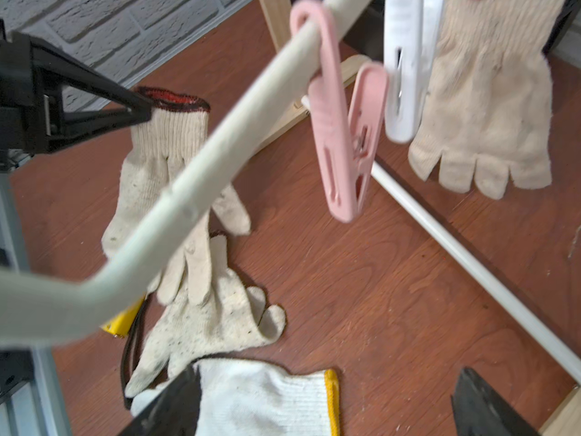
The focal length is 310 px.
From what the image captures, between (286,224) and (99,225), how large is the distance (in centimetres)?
26.1

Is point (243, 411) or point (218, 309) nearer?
point (243, 411)

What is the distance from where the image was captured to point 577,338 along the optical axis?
0.246m

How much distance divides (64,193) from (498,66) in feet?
1.850

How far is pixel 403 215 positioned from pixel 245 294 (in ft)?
0.626

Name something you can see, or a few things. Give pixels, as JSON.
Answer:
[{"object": "white clip", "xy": [407, 63]}, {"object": "free pink clip", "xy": [347, 148]}]

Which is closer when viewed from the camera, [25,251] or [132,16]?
[25,251]

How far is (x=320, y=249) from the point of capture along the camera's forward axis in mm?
346

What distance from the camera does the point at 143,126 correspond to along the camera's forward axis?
0.303 meters

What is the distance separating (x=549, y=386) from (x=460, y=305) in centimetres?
9.0

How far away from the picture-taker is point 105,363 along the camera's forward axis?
367 mm

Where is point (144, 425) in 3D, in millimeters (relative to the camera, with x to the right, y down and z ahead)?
(-33, 45, 77)

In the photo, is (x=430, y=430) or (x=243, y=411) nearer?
(x=430, y=430)

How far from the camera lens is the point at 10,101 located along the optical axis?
0.802 ft

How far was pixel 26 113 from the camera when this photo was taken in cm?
25.8

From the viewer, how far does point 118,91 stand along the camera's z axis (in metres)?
0.272

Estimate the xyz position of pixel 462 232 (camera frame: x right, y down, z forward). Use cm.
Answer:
(18.4, 1.4, 30.8)

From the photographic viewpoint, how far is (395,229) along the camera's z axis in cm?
33.0
